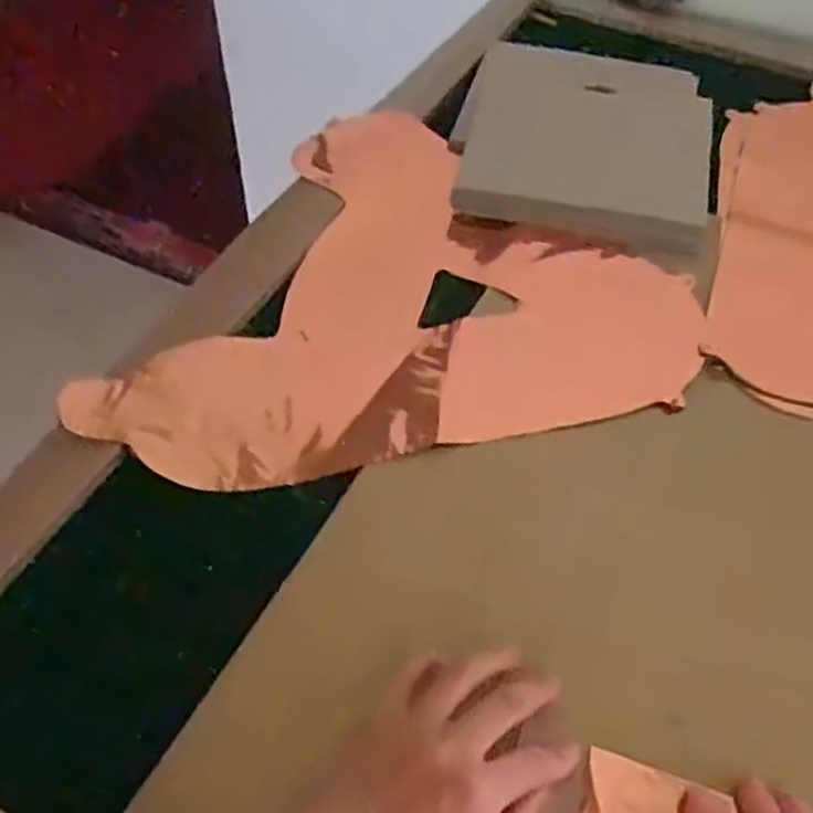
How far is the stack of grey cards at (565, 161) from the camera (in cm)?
71.8
